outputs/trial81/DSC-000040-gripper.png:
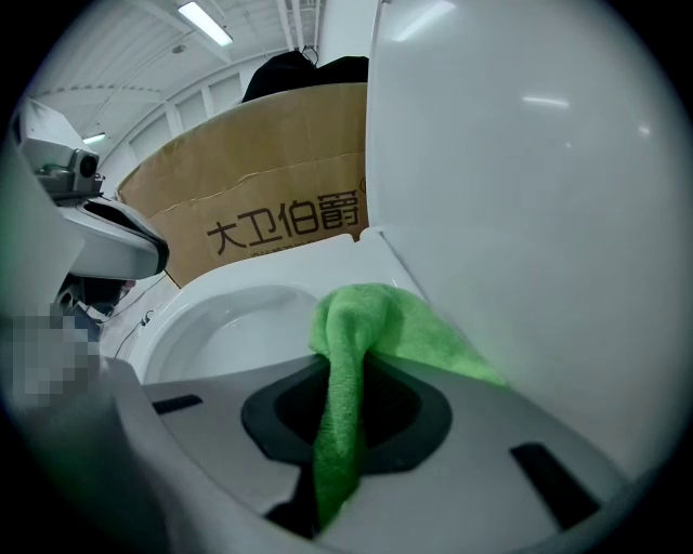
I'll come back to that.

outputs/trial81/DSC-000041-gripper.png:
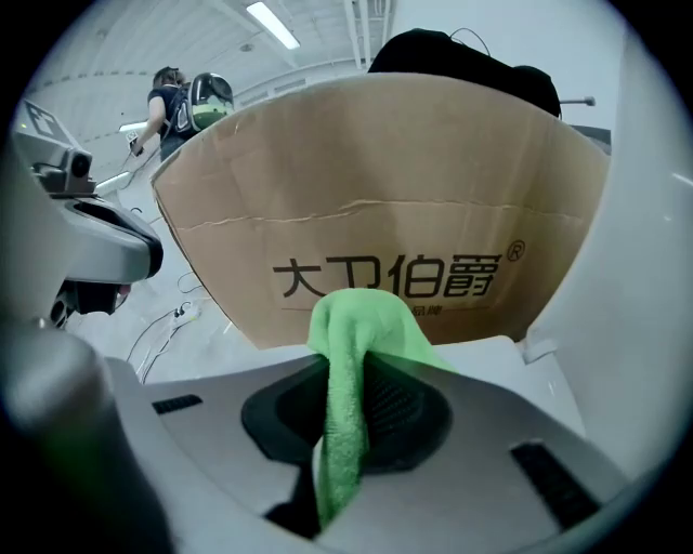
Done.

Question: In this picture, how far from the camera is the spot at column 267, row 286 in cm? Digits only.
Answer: 26.5

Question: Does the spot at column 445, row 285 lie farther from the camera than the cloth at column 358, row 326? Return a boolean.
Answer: true

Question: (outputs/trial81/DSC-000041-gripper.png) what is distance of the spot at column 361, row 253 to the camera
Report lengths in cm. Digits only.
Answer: 21.0

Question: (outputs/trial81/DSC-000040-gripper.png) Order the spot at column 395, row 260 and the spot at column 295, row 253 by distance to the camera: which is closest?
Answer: spot at column 395, row 260

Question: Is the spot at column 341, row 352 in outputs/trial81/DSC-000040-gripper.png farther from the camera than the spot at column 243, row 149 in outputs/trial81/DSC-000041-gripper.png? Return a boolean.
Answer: false

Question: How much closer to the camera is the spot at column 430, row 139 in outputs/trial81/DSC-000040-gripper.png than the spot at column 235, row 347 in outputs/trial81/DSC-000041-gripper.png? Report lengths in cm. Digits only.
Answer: 51.6

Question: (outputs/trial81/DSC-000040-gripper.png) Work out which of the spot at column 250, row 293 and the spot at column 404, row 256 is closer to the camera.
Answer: spot at column 404, row 256

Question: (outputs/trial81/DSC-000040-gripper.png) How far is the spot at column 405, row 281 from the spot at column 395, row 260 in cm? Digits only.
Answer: 3.1

